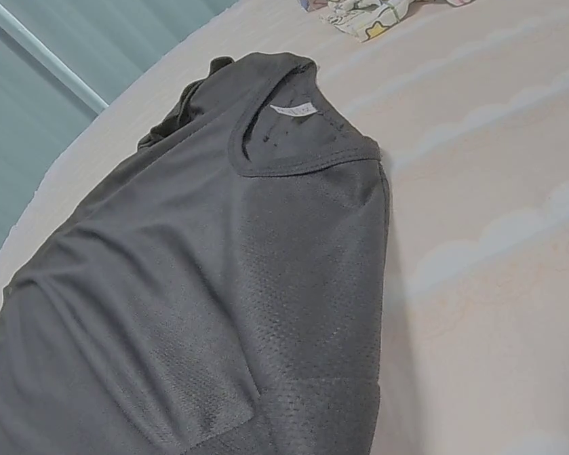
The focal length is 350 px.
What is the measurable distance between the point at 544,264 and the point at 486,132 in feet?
0.276

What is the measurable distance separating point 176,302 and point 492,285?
0.501 ft

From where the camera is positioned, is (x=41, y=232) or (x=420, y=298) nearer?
(x=420, y=298)

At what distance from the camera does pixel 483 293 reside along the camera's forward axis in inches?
4.41

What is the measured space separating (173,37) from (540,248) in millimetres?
1738

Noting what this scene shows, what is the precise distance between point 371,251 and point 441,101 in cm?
12.0

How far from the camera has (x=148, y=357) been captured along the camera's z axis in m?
0.170

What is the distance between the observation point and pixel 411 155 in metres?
0.181

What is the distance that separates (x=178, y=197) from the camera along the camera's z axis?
10.09 inches

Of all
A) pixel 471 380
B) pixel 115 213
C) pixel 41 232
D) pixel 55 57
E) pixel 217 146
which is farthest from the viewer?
pixel 55 57

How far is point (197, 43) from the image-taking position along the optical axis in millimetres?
935

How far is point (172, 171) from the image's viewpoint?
11.44 inches

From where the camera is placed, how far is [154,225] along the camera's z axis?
0.809 ft

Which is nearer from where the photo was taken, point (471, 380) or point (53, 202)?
point (471, 380)

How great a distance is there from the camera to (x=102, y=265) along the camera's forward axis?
26.3 cm

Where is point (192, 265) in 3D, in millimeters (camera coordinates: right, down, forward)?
(-52, 20, 198)

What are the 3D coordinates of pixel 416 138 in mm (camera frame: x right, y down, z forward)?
(70, -51, 188)

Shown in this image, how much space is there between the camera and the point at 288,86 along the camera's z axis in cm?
28.8

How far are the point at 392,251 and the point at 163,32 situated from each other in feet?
5.588

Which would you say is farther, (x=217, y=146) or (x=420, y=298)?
(x=217, y=146)

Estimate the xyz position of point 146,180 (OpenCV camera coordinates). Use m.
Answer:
(-0.122, -0.045, 0.312)

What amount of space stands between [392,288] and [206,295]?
3.70 inches

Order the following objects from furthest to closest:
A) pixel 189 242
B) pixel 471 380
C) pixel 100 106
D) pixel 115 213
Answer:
pixel 100 106 > pixel 115 213 > pixel 189 242 > pixel 471 380
